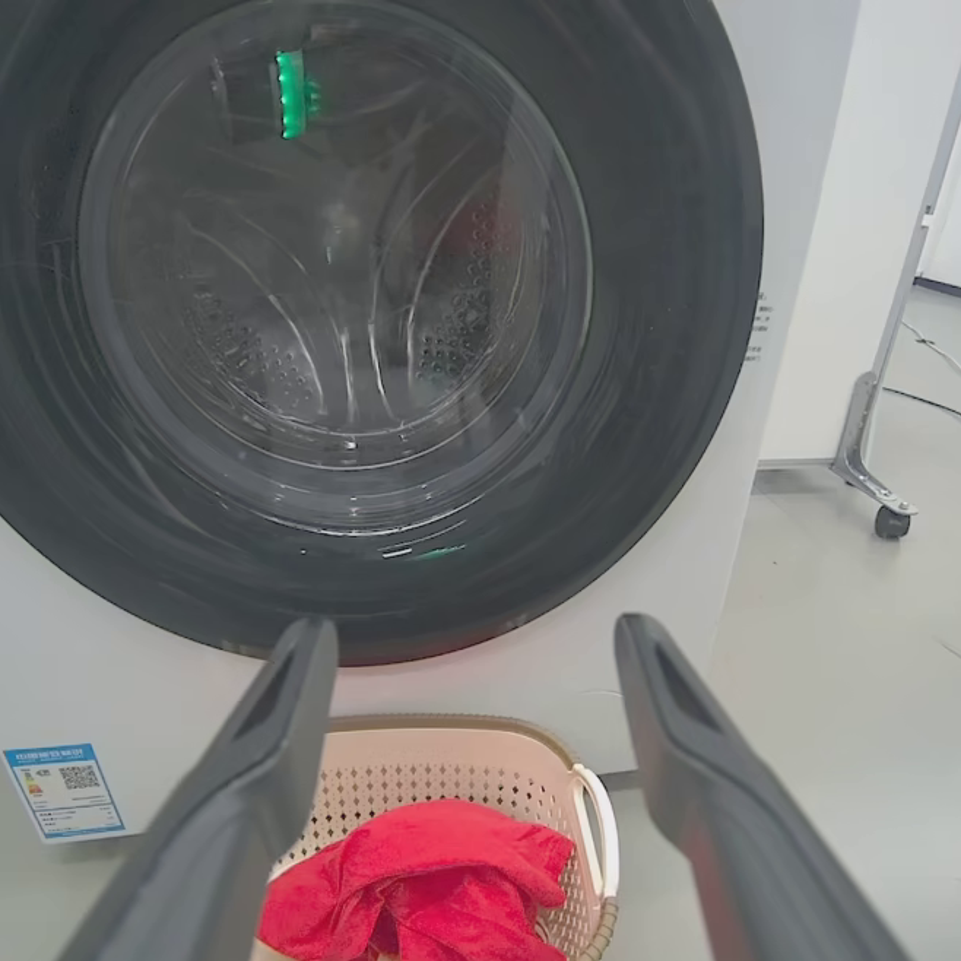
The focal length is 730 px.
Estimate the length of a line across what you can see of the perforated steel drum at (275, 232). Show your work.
Actual size ≈ 29.2 cm
Endpoints: (98, 147), (568, 374)
Size in pixels = √((568 − 98)² + (374 − 147)²) = 522 px
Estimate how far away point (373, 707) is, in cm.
55.6
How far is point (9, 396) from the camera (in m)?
0.380
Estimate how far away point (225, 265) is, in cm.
42.8
